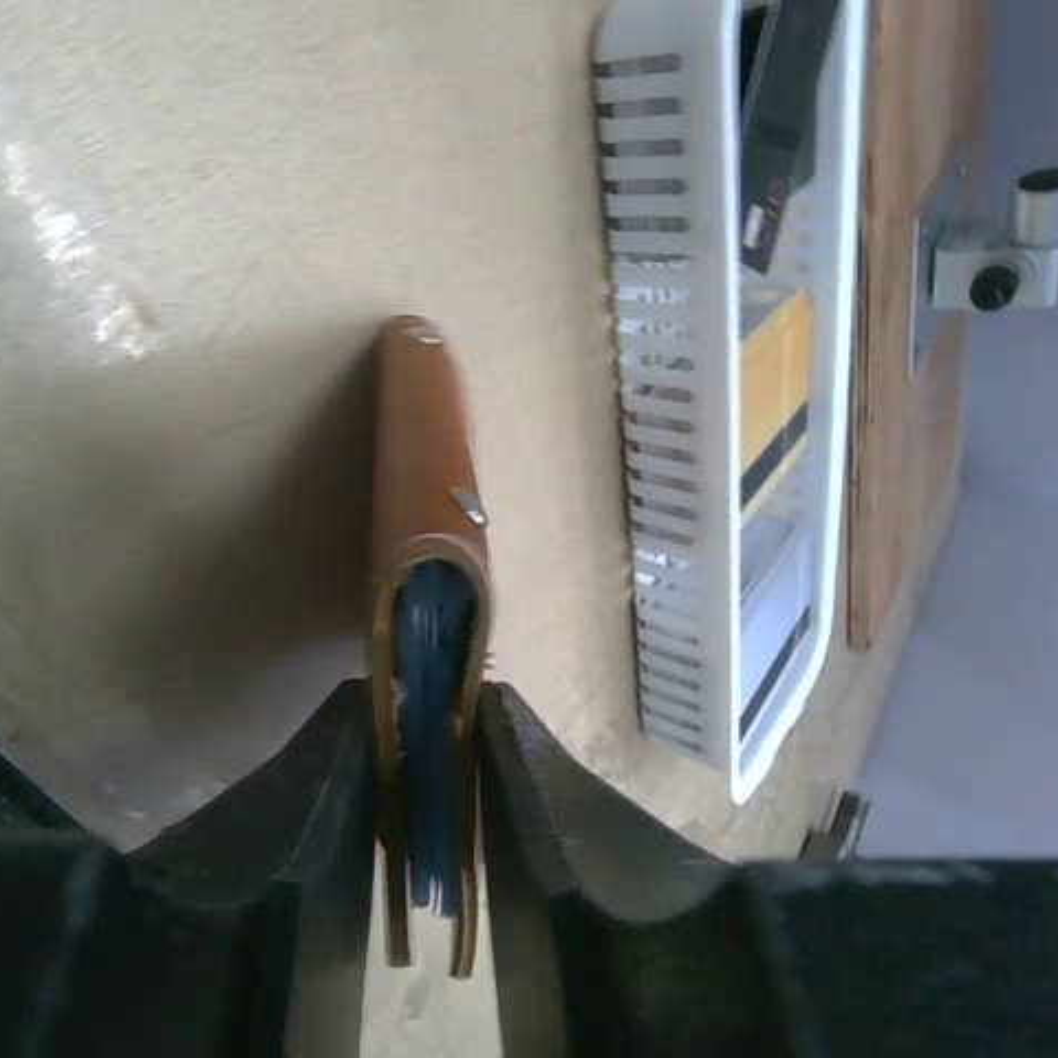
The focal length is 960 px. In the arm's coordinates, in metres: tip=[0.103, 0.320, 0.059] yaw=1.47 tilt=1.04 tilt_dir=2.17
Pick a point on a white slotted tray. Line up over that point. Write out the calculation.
White slotted tray: pixel (732, 574)
Where the gripper would land: (208, 644)
Gap right in the picture ~ 0.165 m
Gap up in the picture ~ -0.014 m, ignoring height (the point only appears above the landing spot because of the viewpoint)
Picture right, in the arm's axes = (cos(yaw), sin(yaw)) = (cos(1.47), sin(1.47)) = (0.101, 0.995)
Picture up, in the arm's axes = (-sin(yaw), cos(yaw)) = (-0.995, 0.101)
Move = gap right * picture right + gap up * picture up = 0.165 * (0.101, 0.995) + (-0.014) * (-0.995, 0.101) = (0.031, 0.163) m
New position = tip + move = (0.103, 0.320) + (0.031, 0.163) = (0.134, 0.483) m
Distance to move = sqrt(0.031**2 + 0.163**2) = 0.166 m
Lined up before moving (within 0.02 m)? 0.166 >= 0.02, so no
